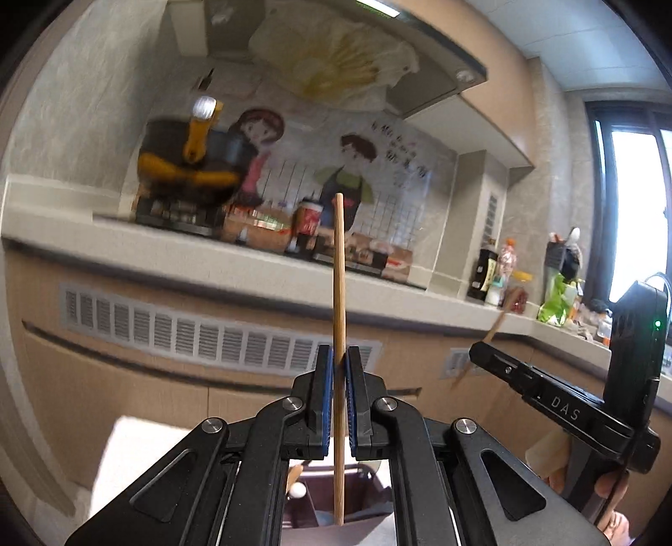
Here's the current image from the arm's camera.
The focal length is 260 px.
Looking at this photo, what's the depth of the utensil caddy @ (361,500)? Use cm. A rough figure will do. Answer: Maybe 25 cm.
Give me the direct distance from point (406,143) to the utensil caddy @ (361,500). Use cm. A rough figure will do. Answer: 118 cm or so.
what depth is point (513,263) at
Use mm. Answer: About 885 mm from the camera.
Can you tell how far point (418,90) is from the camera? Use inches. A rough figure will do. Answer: Its depth is about 28 in.
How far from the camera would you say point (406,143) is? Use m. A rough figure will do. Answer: Somewhere near 0.98 m.
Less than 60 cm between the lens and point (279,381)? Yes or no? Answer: yes
